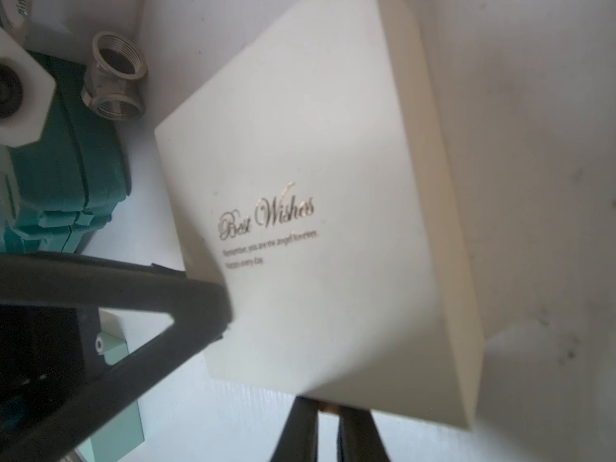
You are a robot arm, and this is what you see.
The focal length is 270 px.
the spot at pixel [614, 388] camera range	62 millimetres
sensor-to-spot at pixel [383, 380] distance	63 millimetres
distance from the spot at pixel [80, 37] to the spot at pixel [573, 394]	258 millimetres
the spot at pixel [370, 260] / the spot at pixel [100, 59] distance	179 millimetres
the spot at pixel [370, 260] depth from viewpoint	61 millimetres
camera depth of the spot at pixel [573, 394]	66 millimetres
